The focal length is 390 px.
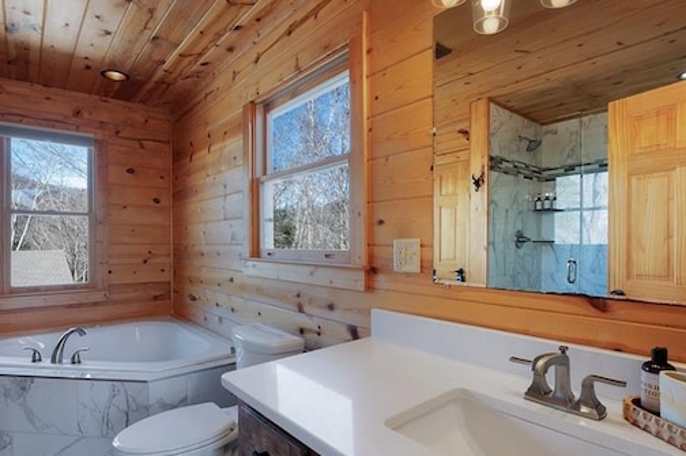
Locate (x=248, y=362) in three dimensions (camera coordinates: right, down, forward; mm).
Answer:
(-434, 616, 1751)

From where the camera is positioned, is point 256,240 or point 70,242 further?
point 70,242

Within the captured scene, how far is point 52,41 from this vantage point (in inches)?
88.5

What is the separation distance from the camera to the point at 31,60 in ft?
8.15

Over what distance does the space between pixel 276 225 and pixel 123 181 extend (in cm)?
174

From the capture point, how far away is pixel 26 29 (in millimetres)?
2119

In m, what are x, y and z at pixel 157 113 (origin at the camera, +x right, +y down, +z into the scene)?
(-1.60, -0.98, 3.35)

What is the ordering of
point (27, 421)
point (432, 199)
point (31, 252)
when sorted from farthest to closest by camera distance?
1. point (31, 252)
2. point (27, 421)
3. point (432, 199)

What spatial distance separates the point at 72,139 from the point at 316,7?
2.26 meters

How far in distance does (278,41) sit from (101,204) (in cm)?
202

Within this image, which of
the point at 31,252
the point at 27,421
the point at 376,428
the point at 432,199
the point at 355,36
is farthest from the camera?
the point at 31,252

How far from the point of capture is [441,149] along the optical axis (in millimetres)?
1297

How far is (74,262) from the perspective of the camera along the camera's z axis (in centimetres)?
297

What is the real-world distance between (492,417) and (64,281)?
10.5 feet

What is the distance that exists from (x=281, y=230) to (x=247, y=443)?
4.32 ft

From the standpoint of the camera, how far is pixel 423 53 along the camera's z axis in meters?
1.37

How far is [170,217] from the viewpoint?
11.1ft

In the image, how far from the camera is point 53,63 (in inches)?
99.2

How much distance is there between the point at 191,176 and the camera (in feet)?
10.2

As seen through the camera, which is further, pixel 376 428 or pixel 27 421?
pixel 27 421

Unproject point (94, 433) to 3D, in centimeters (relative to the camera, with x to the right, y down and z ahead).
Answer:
(-128, 105, 192)

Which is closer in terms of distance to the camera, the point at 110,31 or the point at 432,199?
the point at 432,199

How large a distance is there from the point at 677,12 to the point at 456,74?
524 mm
